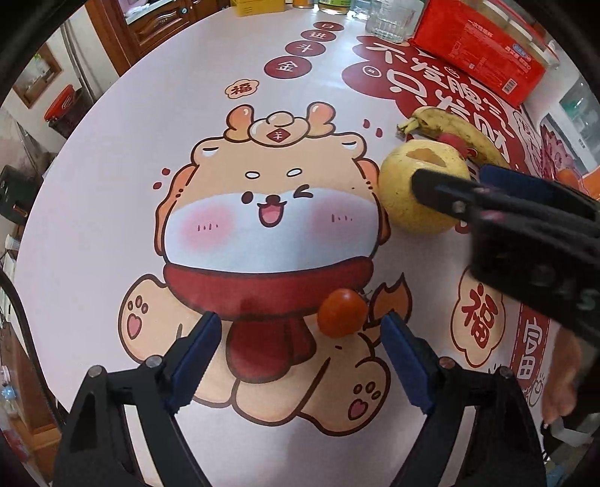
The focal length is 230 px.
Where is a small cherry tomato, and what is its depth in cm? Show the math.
Location: (342, 313)
Edges: (329, 337), (355, 291)
Size in pixels = √((355 - 329)² + (337 - 291)²) = 53 px
True size ≈ 3.1 cm
Depth = focal length · true size / size in pixels = 230 · 3.1 / 53 = 13.5 cm
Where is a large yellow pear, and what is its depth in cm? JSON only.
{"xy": [405, 199], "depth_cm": 12.2}
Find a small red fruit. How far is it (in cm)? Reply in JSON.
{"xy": [452, 141], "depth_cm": 15.8}
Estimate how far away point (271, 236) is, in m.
0.157
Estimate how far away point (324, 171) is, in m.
0.171
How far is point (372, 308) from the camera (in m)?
0.148
